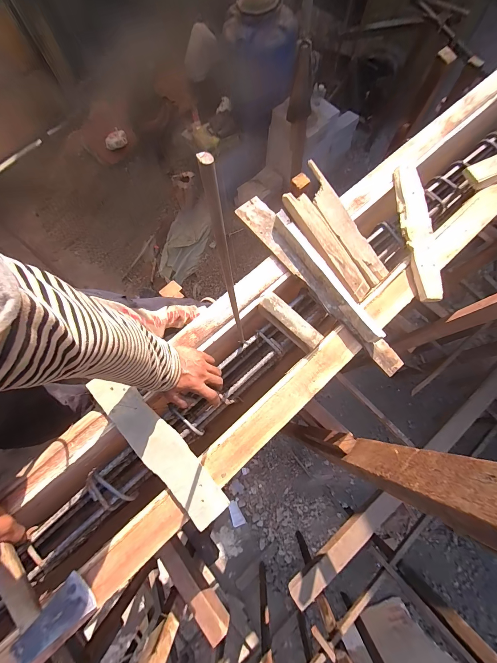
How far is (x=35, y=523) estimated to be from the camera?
52.9 cm

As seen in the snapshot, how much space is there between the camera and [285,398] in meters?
0.539

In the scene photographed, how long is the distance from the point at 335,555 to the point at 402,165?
185.6 centimetres

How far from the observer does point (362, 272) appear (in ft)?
2.052

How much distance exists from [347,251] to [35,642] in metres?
0.881

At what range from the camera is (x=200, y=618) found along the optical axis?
2.455 feet

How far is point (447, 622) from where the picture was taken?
1.228m

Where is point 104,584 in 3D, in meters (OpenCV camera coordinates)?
(-0.246, 0.431, 0.461)

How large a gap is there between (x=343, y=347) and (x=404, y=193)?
0.405m

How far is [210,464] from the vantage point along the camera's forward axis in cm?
50.6

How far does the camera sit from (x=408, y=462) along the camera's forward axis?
16.23 inches

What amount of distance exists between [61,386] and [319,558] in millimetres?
1637

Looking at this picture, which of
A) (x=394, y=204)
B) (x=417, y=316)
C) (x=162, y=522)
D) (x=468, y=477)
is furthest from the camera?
(x=417, y=316)

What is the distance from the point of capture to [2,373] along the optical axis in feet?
0.662

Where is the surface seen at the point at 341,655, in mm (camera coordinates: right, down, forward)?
(505, 1757, 1466)

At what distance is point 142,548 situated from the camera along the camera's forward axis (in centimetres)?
47.7

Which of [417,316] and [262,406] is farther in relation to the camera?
[417,316]

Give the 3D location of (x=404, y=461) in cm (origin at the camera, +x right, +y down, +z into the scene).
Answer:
(24.4, 20.3, 42.3)

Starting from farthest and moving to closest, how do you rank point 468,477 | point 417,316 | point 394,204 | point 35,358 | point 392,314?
point 417,316, point 394,204, point 392,314, point 468,477, point 35,358

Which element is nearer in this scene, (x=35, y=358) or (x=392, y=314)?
(x=35, y=358)

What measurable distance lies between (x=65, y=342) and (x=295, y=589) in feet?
6.328

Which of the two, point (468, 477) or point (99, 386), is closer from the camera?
point (468, 477)

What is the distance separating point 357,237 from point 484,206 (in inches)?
13.12
